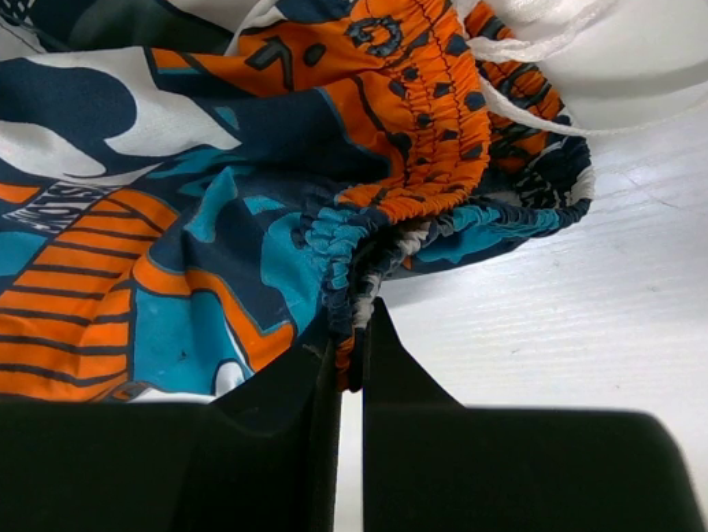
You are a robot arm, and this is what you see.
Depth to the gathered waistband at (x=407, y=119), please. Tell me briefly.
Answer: Its depth is about 13.8 centimetres.
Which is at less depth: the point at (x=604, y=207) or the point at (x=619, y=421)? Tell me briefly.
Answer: The point at (x=619, y=421), by the look of it.
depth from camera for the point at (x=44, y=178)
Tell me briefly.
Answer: I'd estimate 16.1 centimetres.
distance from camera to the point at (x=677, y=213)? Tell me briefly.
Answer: Estimated at 14.7 centimetres.
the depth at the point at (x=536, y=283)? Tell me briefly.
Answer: It's about 18.2 centimetres away.
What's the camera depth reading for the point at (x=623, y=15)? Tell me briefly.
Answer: Estimated at 12.5 centimetres.
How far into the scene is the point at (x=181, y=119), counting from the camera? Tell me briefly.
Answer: The depth is 13.7 centimetres.
